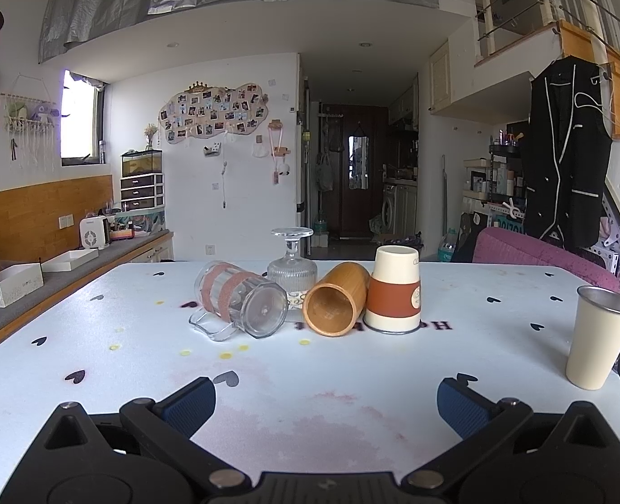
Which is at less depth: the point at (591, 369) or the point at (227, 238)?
the point at (591, 369)
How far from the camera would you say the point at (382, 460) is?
about 21 cm
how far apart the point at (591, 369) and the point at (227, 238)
about 265 cm
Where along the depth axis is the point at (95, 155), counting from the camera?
about 245 cm
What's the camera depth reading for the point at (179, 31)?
about 171 cm
